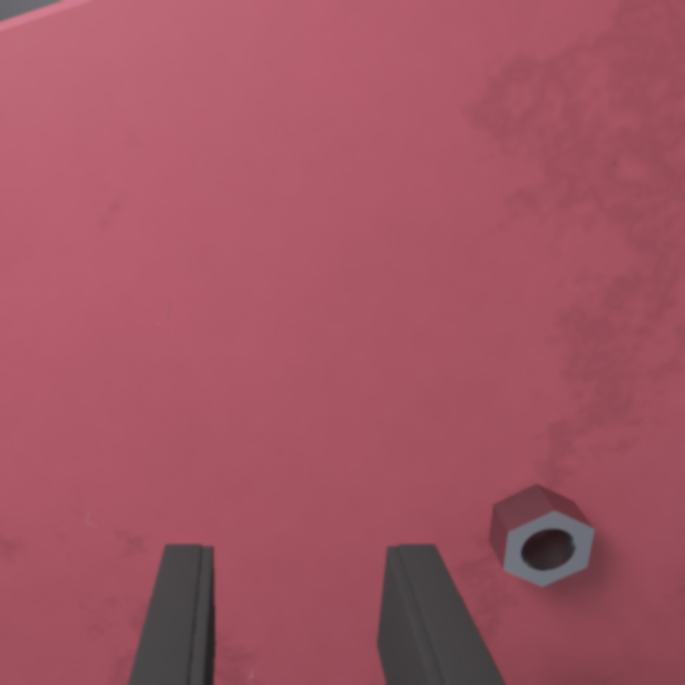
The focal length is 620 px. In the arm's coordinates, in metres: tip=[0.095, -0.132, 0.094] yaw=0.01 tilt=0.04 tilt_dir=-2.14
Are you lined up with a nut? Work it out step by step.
Nut: at (547, 548)
Where the gripper would land: (283, 401)
Gap right in the picture ≈ 0.086 m
Gap up in the picture ≈ -0.050 m
Picture right, in the arm's axes = (cos(yaw), sin(yaw)) = (cos(0.01), sin(0.01)) = (1.000, 0.010)
Picture up, in the arm's axes = (-sin(yaw), cos(yaw)) = (-0.010, 1.000)
Move = gap right * picture right + gap up * picture up = 0.086 * (1.000, 0.010) + (-0.050) * (-0.010, 1.000) = (0.086, -0.049) m
New position = tip + move = (0.095, -0.132) + (0.086, -0.049) = (0.181, -0.181) m
Length of the move = sqrt(0.086^2 + (-0.049)^2) = 0.099 m
Lined up (within 0.02 m)? 0.099 >= 0.02, so no
